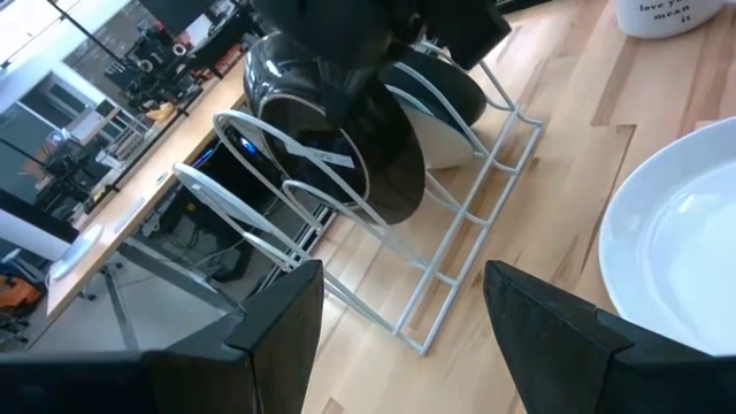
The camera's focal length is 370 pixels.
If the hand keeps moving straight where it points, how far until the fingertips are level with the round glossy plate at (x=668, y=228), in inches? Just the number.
6.4

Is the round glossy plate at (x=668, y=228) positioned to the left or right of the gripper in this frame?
right

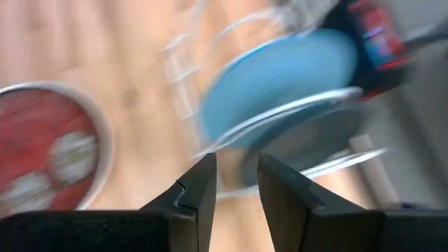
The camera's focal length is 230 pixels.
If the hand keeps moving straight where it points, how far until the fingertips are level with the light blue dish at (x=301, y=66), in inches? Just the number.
6.5

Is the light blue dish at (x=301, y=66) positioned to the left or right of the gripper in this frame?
right

